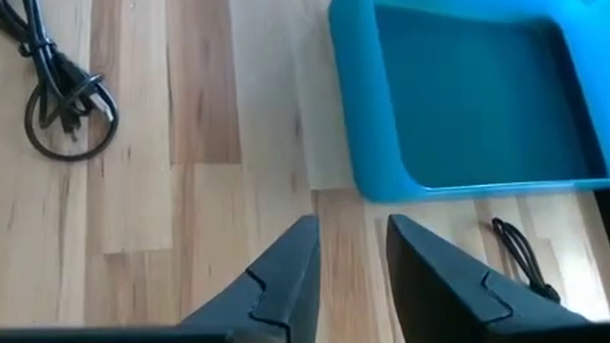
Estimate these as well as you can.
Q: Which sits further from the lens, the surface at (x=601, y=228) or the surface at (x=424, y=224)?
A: The surface at (x=601, y=228)
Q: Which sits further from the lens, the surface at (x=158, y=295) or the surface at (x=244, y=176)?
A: The surface at (x=244, y=176)
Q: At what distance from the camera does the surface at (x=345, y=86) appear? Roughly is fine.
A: Approx. 12 in
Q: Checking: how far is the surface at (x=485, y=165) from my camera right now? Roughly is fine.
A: Approx. 14 in
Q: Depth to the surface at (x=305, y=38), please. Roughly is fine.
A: Approx. 13 in
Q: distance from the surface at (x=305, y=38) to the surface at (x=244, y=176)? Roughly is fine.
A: Approx. 5 in
